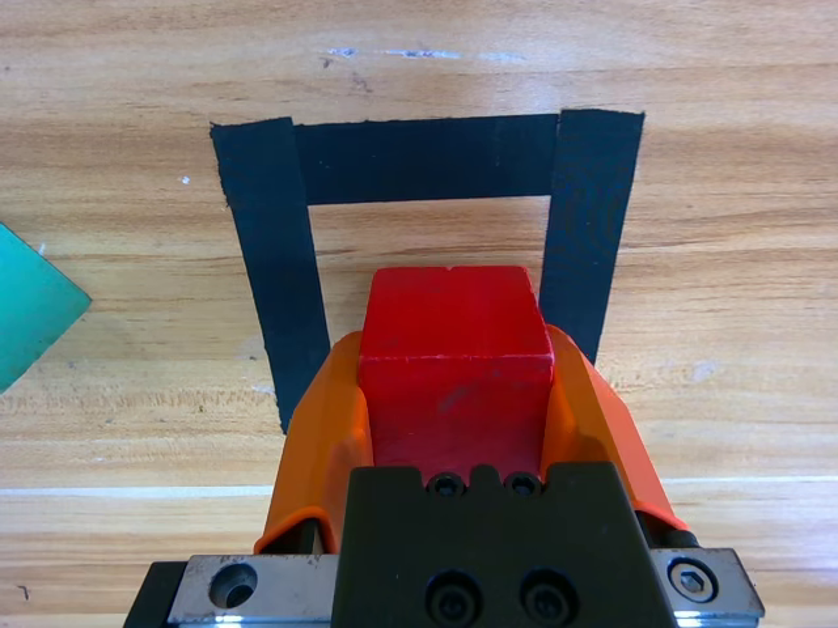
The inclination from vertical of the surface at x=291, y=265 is 90°.
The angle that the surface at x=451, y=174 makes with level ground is 1°.
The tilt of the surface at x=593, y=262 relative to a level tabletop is 0°.
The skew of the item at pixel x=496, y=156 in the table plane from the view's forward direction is 87°.
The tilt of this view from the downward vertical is 33°.
